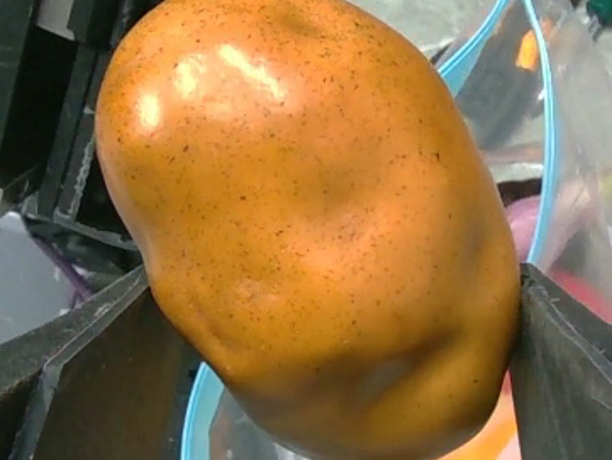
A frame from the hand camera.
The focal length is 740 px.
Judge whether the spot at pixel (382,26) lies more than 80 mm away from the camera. yes
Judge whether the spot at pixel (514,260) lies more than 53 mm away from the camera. yes
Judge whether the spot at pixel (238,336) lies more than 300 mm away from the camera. no
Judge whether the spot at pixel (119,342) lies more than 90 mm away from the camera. yes
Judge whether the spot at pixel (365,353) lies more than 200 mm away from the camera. no
